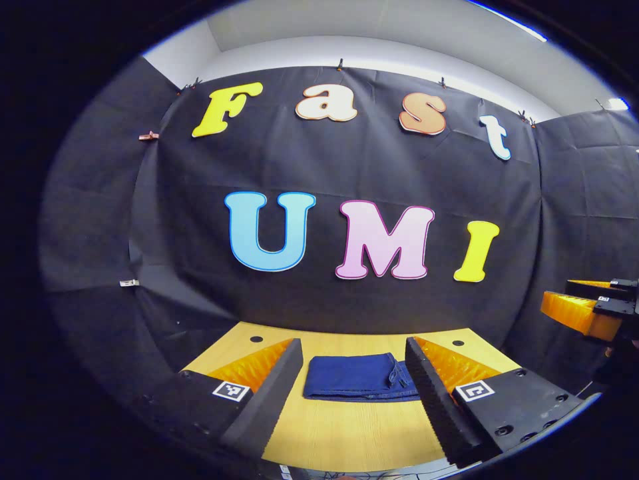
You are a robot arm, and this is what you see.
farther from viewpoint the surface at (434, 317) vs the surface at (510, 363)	the surface at (434, 317)
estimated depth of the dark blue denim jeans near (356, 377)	474mm
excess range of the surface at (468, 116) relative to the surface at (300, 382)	155mm
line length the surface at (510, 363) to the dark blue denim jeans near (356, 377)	581mm
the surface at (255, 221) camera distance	778mm
